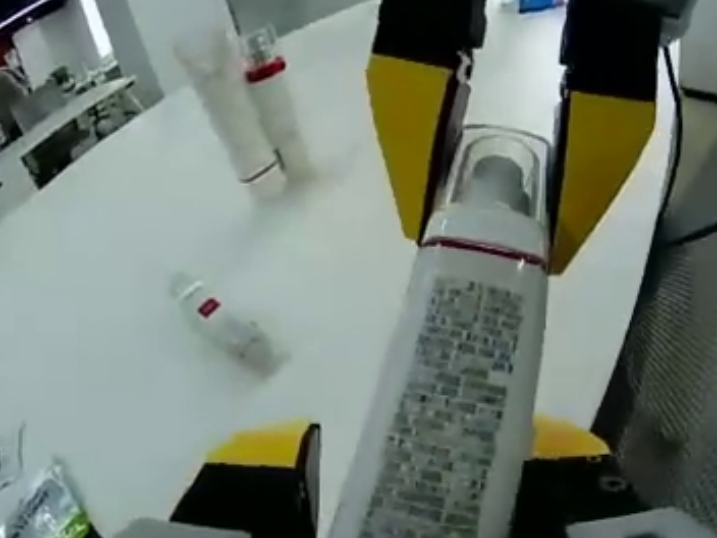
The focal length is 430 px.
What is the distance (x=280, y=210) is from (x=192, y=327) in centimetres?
14.7

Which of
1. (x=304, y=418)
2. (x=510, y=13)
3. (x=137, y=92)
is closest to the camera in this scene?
(x=304, y=418)

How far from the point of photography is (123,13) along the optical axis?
2068mm

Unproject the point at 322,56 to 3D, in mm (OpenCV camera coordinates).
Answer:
(-87, -462, 860)

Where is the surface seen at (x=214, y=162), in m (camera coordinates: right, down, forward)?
(-0.203, -0.144, 0.565)

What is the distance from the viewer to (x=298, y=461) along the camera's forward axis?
0.293ft

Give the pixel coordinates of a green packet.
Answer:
[47,524]

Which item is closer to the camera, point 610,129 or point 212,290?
point 610,129

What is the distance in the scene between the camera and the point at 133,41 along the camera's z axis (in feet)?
7.223

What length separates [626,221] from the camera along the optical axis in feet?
0.888

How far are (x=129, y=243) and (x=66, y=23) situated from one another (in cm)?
583.5

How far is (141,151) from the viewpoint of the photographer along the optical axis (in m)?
0.737

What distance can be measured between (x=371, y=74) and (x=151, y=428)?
0.898ft

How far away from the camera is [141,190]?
578 mm

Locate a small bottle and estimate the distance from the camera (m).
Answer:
(223, 320), 0.280 m

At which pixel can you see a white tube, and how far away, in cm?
[445, 465], 6.8 cm

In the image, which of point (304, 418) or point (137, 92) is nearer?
point (304, 418)

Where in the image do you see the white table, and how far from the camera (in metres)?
(119, 302), 0.383 metres

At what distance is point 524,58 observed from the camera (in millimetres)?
562

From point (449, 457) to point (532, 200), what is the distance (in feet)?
0.190

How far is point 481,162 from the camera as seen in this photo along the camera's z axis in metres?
0.097
